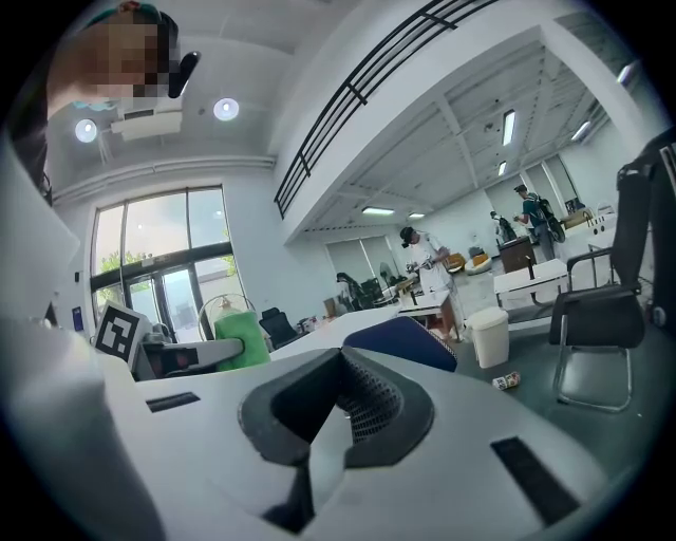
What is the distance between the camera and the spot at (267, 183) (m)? 4.011 metres
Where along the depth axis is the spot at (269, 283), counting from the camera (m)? 3.491 metres
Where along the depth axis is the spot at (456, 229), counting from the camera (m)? 4.813 metres
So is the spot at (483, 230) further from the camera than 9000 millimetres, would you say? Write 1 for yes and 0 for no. 0
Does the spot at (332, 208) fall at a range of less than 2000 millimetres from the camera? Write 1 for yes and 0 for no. 0
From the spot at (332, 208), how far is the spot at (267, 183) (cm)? 219.0 centimetres
